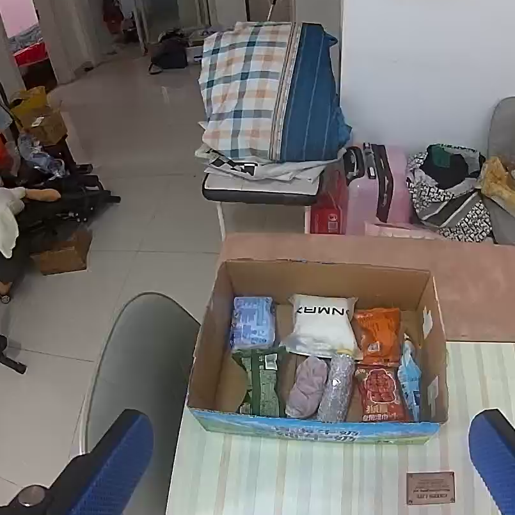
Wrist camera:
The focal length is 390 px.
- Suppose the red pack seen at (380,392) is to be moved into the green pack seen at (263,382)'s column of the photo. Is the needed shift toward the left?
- yes
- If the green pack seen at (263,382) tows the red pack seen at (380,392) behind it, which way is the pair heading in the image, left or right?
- left
